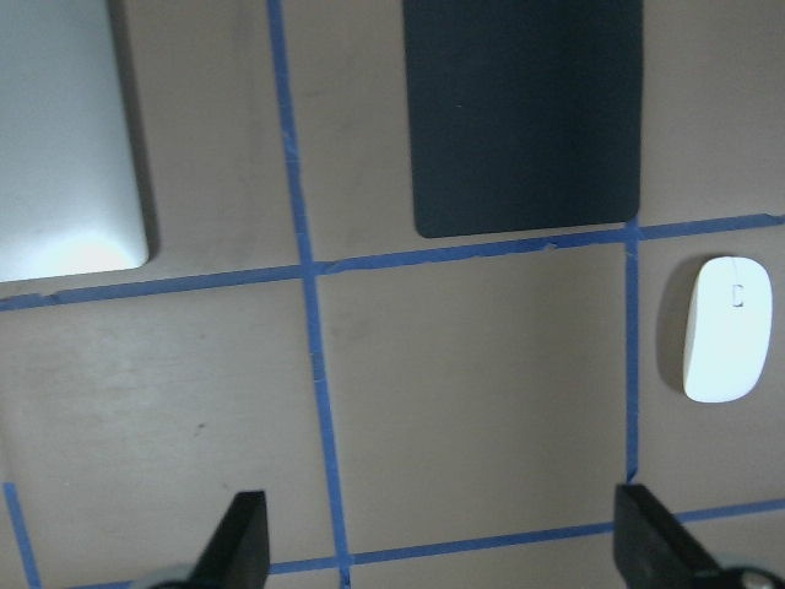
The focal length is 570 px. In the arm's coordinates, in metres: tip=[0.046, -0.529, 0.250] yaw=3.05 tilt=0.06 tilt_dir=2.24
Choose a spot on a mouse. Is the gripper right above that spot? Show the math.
Mouse: at (729, 324)
Spot straight below the gripper: (396, 317)
Gap right in the picture ≈ 0.244 m
Gap up in the picture ≈ -0.010 m
Picture right, in the arm's axes = (cos(yaw), sin(yaw)) = (cos(3.05), sin(3.05)) = (-0.996, 0.091)
Picture up, in the arm's axes = (-sin(yaw), cos(yaw)) = (-0.091, -0.996)
Move = gap right × picture right + gap up × picture up = 0.244 × (-0.996, 0.091) + (-0.010) × (-0.091, -0.996) = (-0.242, 0.032) m
Goal = tip + move = (0.046, -0.529) + (-0.242, 0.032) = (-0.196, -0.497) m
Distance to move = √((-0.242)² + 0.032²) = 0.244 m
Lined up (within 0.02 m)? 0.244 ≥ 0.02, so no
